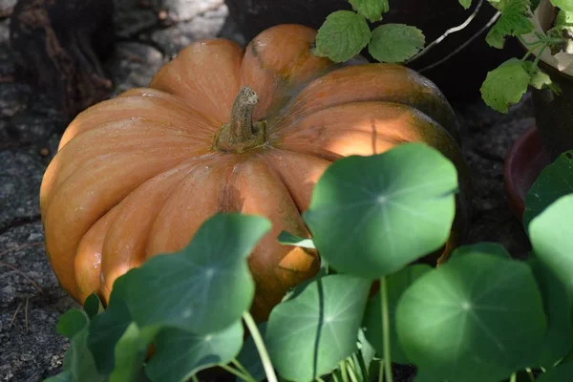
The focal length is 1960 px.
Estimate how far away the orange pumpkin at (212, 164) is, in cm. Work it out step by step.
Opposite edges: (64, 290), (405, 67)
Real span ≈ 27.0 cm
Apparent span = √((405 - 64)² + (290 - 67)²) = 407 px
Distance = focal length × real span / apparent span = 1960 × 27.0 / 407 = 130.0 cm
